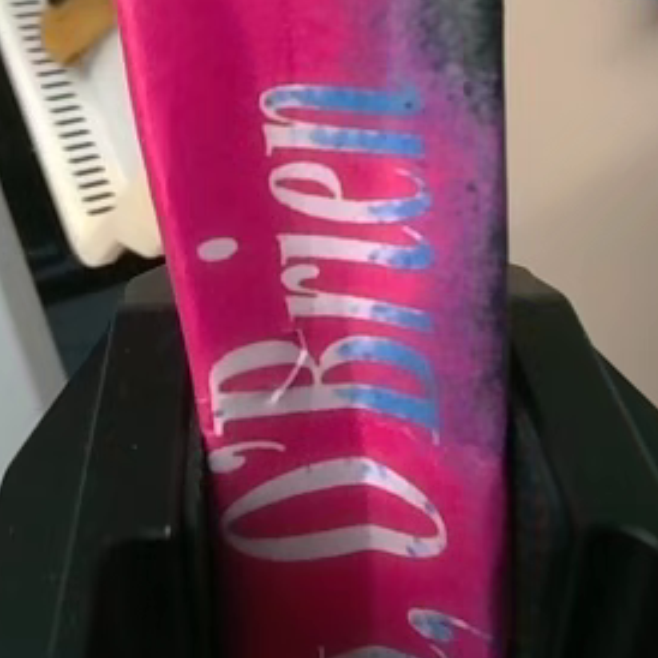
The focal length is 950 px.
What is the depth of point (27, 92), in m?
0.612
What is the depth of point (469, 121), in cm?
6.0
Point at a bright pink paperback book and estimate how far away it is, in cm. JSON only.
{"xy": [318, 121], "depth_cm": 6.1}
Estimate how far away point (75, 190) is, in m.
0.597
